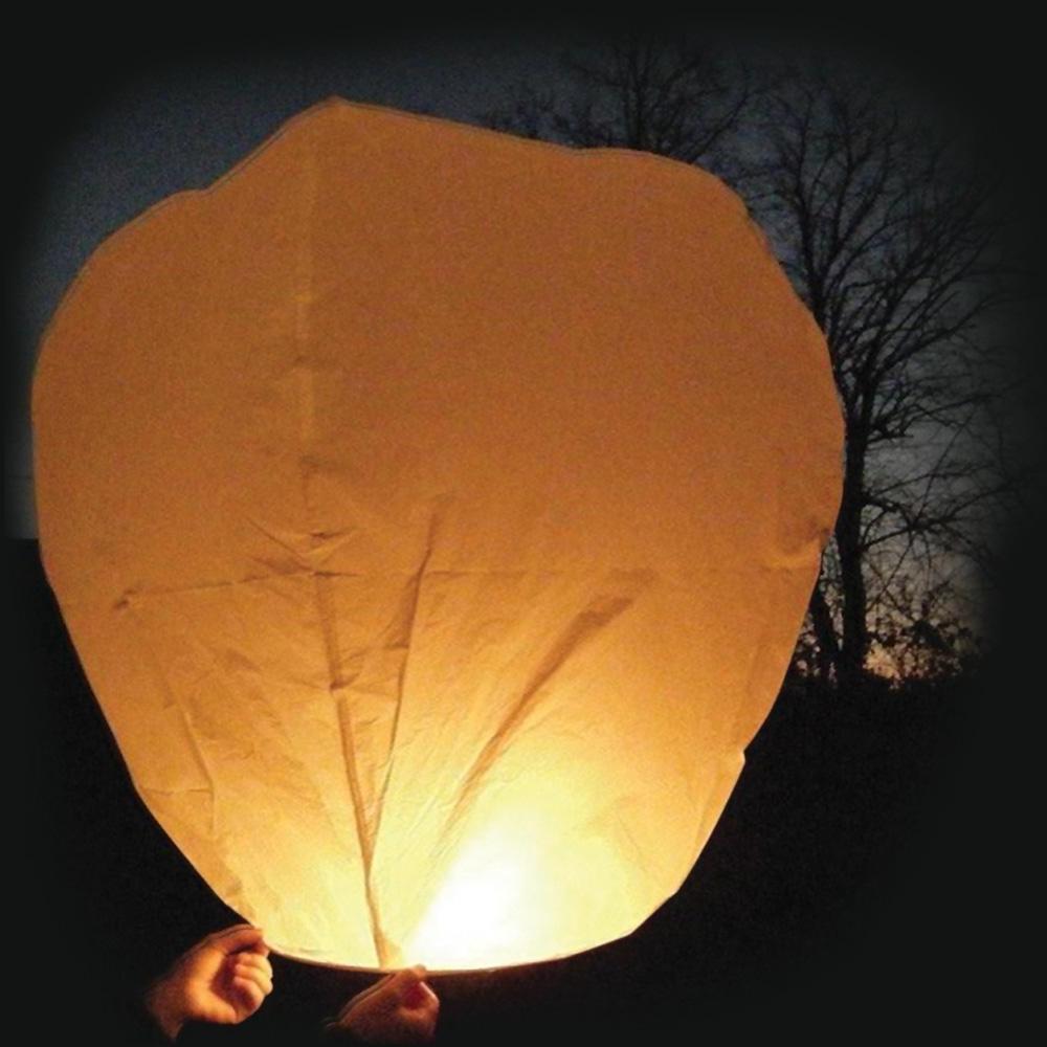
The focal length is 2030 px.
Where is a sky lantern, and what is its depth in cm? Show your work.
Pixel: (436, 527)
Edge pixels: (423, 118), (442, 966)
Apparent size = sqrt((442 - 423)^2 + (966 - 118)^2) = 848 px
True size: about 81.0 cm
Distance from the camera = focal length * true size / apparent size = 2030 * 81.0 / 848 = 193.9 cm
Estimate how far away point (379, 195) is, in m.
1.91
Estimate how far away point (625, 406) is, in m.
1.92
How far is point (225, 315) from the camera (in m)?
1.91
